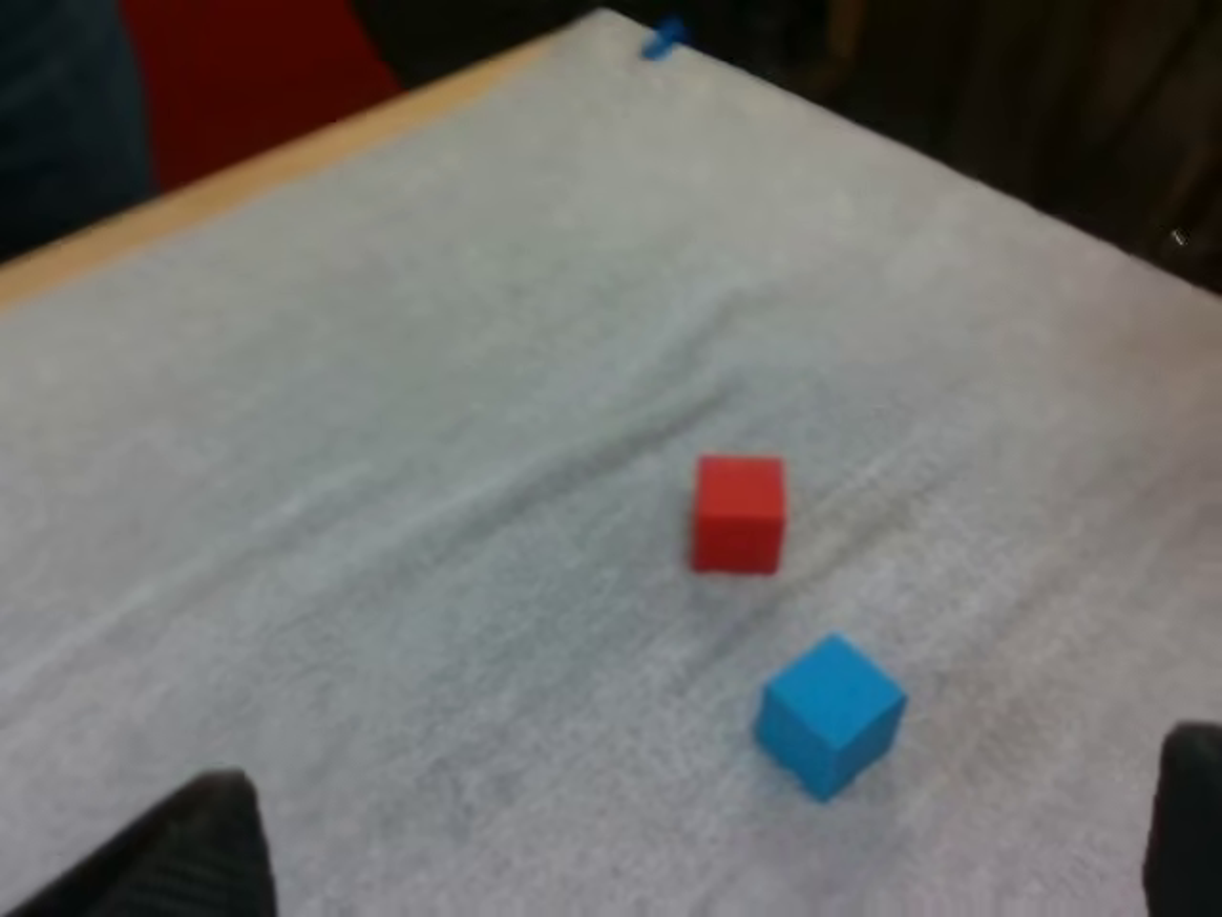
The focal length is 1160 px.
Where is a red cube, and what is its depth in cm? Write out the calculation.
Position in the image: (739, 511)
Opposite edges: (736, 574), (742, 455)
Size in pixels = sqrt((742 - 736)^2 + (574 - 455)^2) = 119 px
Physical size: about 5.7 cm
Depth = focal length * physical size / size in pixels = 1160 * 5.7 / 119 = 55.6 cm
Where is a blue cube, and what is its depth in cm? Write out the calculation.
Position in the image: (829, 715)
Opposite edges: (779, 764), (877, 665)
Size in pixels = sqrt((877 - 779)^2 + (764 - 665)^2) = 139 px
Physical size: about 5.9 cm
Depth = focal length * physical size / size in pixels = 1160 * 5.9 / 139 = 49.2 cm
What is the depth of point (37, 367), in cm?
68.6
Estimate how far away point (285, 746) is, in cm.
49.8
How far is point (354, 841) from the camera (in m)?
0.466
